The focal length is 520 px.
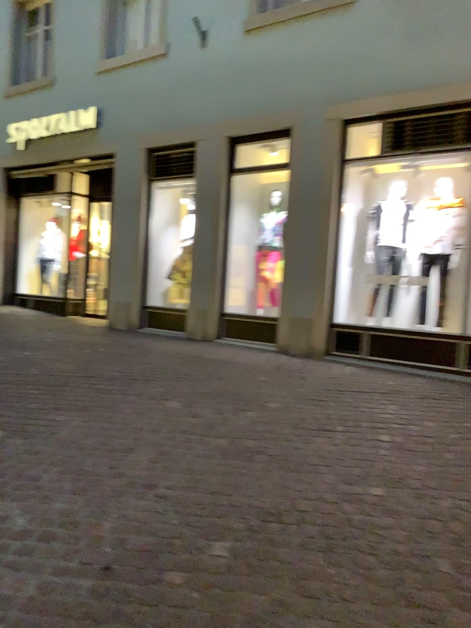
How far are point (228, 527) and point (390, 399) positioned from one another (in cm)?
231

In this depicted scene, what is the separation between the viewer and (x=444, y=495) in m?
2.71

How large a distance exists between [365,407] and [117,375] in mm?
2200

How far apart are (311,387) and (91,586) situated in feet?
9.49

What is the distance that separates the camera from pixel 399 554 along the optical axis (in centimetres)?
220

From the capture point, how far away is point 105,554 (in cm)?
213

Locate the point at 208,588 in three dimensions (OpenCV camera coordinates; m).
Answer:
(-0.10, 1.06, 1.95)

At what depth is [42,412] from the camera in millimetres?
3717

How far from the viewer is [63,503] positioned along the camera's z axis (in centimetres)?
253

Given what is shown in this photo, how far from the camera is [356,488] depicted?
2768mm

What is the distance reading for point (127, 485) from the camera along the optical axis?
272 cm

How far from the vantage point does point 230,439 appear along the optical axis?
3375mm

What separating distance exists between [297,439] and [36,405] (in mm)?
1932

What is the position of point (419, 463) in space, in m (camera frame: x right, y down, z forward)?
(1.09, 0.92, 3.07)

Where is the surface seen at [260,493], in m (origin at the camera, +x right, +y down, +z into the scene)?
(0.13, 0.96, 2.69)

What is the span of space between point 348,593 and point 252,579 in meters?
0.36

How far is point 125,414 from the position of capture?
3.76 m
